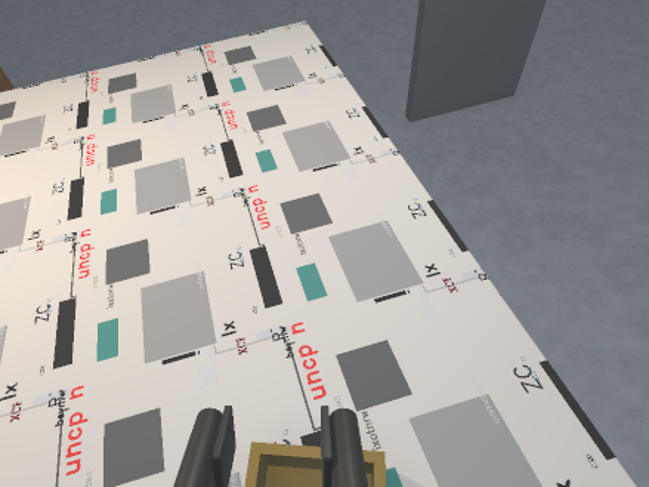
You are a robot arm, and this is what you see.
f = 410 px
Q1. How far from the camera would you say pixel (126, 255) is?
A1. 46.2 cm or so.

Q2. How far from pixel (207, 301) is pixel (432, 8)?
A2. About 143.5 cm apart.

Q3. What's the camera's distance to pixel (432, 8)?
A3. The camera is 148.5 cm from pixel (432, 8).

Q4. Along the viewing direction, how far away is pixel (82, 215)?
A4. Estimated at 51.1 cm.

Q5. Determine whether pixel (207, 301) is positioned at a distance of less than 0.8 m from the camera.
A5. Yes

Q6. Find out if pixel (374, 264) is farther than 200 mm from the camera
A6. Yes

